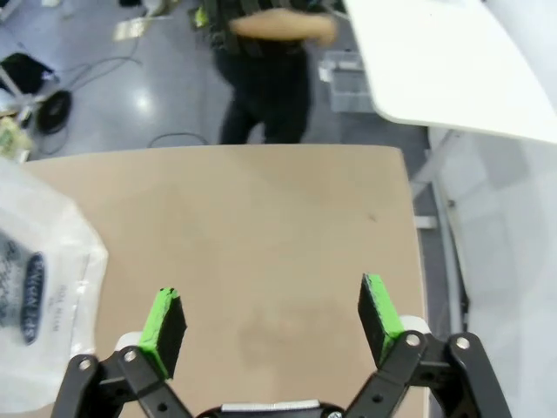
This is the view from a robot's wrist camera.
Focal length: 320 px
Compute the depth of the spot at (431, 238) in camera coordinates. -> 145.1 cm
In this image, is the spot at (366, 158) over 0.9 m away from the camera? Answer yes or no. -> No
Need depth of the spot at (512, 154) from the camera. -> 95.3 cm
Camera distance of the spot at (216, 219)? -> 51.0 cm
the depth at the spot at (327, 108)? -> 178.3 cm
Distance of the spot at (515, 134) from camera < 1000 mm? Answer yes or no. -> Yes
